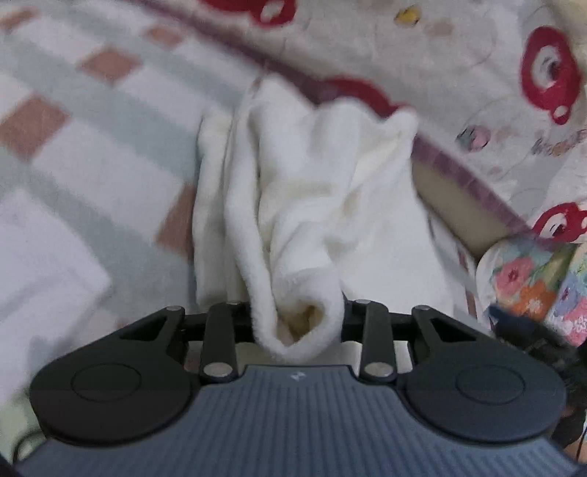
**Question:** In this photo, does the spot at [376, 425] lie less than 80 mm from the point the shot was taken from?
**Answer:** yep

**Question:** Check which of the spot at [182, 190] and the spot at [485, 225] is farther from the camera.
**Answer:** the spot at [485, 225]

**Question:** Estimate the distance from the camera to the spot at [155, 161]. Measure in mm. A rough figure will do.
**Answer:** about 213 mm

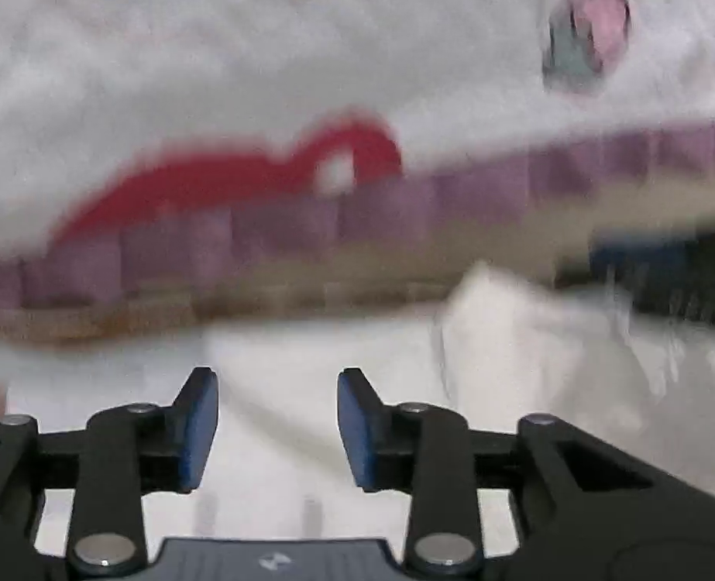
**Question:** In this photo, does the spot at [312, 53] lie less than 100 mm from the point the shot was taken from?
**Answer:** nope

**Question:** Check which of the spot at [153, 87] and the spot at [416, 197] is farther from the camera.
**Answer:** the spot at [416, 197]

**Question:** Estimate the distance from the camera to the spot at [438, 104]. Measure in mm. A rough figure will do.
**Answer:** about 297 mm

